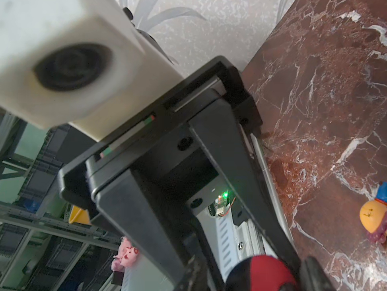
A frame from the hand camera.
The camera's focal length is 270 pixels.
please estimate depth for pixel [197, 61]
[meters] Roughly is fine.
It's about 0.70 meters away.
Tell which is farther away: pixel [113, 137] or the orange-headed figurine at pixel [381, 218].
The more distant is the orange-headed figurine at pixel [381, 218].
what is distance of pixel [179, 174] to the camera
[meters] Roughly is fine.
The camera is 0.15 meters from pixel [179, 174].
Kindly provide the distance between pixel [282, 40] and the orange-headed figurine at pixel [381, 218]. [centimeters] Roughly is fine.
Close to 41 centimeters.
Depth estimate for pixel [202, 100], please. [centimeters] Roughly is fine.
13 centimeters, roughly.
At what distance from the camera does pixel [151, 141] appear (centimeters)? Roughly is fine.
The depth is 13 centimeters.
